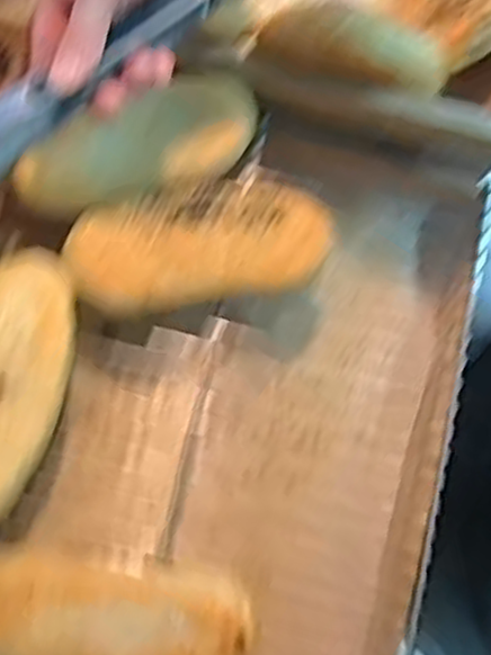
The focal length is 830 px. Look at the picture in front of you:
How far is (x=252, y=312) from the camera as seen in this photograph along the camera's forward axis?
505mm

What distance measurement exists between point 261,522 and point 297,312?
0.132m

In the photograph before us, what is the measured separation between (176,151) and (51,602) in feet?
0.831

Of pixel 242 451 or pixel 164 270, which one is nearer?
pixel 164 270

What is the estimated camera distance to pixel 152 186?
1.559 feet

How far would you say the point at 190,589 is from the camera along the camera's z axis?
467 mm

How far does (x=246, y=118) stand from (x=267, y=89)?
0.029 meters

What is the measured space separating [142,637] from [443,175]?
0.327 metres

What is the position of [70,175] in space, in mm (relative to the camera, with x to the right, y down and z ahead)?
(-101, -88, 469)

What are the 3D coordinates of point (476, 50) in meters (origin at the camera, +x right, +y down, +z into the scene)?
(0.144, -0.173, 0.511)

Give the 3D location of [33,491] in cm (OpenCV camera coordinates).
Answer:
(-12.2, 9.4, 48.5)

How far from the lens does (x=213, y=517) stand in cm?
52.4

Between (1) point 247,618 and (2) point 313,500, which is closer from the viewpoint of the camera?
(1) point 247,618

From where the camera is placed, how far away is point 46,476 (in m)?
0.493

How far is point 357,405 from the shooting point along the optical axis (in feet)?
1.737

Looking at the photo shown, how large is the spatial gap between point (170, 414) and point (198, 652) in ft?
0.425

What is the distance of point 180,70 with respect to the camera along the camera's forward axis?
18.82 inches

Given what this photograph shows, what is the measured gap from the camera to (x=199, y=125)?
479 mm

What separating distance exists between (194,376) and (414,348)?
13.9 cm

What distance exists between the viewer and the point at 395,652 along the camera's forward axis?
0.495 m

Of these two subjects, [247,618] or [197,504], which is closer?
[247,618]
